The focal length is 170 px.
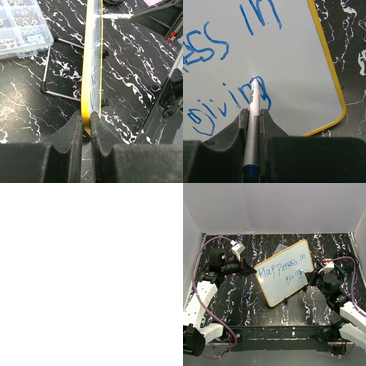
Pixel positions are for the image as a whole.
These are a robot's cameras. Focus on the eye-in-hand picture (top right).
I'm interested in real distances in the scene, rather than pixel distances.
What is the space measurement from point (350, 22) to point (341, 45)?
56 mm

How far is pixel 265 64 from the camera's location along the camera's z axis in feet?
0.61

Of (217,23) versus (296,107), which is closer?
(217,23)

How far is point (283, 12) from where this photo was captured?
16.2 centimetres

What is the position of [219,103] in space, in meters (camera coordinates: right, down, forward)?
(-0.070, 0.015, 0.206)

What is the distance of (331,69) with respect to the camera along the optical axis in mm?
197

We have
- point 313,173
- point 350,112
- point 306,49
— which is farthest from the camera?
point 350,112

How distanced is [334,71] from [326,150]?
17.9cm

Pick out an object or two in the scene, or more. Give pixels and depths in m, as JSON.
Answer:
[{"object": "white marker", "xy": [253, 114], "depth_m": 0.125}]

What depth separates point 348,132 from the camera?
26.0cm

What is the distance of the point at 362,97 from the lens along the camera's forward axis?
10.84 inches

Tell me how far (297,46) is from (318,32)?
0.03 metres

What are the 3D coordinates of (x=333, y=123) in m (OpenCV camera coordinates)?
(0.082, 0.044, 0.237)

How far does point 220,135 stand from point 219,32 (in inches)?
4.71

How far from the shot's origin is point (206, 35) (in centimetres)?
16.6

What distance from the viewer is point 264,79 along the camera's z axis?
196 millimetres

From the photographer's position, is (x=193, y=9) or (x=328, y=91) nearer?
(x=193, y=9)

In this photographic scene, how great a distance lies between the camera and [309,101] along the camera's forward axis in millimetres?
216
